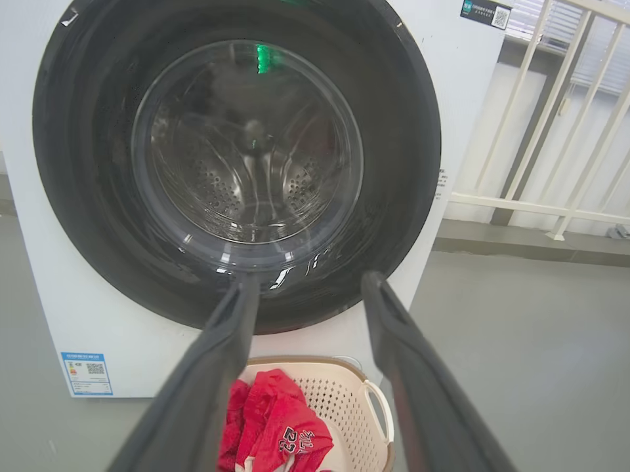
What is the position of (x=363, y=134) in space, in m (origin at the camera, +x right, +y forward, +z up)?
(0.060, 0.395, 0.126)

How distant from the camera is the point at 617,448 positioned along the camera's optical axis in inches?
24.97

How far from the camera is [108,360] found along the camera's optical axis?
516 mm

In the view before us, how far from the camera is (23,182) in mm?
370

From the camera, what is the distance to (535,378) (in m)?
0.793

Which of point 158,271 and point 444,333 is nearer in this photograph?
point 158,271

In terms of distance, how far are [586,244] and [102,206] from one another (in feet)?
6.566

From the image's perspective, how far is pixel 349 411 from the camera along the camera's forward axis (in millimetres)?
568

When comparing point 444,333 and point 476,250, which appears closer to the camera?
point 444,333

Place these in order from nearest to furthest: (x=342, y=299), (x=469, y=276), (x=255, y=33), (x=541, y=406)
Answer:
(x=255, y=33)
(x=342, y=299)
(x=541, y=406)
(x=469, y=276)

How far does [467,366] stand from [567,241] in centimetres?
119.6

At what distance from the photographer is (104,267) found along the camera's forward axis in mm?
404

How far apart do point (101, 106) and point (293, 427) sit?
18.56 inches

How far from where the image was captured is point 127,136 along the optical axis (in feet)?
1.220

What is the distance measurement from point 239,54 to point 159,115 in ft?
0.401

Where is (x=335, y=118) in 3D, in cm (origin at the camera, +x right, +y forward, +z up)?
(2.7, 40.5, 15.0)

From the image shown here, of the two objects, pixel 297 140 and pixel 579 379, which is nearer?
pixel 297 140

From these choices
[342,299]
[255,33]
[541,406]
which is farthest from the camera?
[541,406]

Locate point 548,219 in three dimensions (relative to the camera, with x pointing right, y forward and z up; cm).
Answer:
(120.7, 164.8, 8.6)

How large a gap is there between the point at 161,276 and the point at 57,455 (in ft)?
1.143

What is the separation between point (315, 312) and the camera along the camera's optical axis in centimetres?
48.5

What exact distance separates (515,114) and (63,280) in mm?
1681

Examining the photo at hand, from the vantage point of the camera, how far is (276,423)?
0.455 metres
